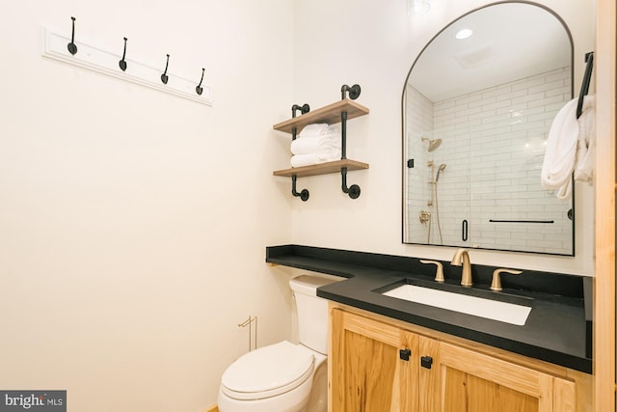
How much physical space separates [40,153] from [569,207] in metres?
2.07

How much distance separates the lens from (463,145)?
1322 mm

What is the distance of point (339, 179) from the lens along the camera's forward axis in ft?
5.95

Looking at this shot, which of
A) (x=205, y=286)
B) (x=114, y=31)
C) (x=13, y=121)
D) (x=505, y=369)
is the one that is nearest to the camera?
(x=505, y=369)

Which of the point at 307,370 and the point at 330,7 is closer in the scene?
the point at 307,370

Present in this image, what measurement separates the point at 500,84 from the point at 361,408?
4.84 ft

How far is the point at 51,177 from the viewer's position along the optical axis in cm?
113

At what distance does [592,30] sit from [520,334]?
1137 millimetres

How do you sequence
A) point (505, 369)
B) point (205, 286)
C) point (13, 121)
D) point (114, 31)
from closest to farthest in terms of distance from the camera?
point (505, 369), point (13, 121), point (114, 31), point (205, 286)

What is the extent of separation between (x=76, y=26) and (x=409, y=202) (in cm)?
172

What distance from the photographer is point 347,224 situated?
1.77m

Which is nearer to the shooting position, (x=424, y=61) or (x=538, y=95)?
(x=538, y=95)

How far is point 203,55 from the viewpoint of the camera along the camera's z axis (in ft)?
5.19

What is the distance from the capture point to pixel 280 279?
2.00m

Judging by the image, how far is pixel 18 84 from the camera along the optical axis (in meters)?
1.06

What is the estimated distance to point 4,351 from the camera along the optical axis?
3.39 feet

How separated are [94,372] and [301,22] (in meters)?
2.41

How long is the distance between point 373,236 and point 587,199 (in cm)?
92

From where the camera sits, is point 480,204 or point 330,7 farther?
point 330,7

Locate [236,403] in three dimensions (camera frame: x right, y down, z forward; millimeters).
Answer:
(-307, 845, 1182)

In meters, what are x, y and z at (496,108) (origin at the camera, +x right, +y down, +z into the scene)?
(0.83, -0.43, 1.22)

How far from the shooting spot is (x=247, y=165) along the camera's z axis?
5.86ft

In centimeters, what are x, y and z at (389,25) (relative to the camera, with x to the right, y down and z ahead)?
(46, -102, 156)
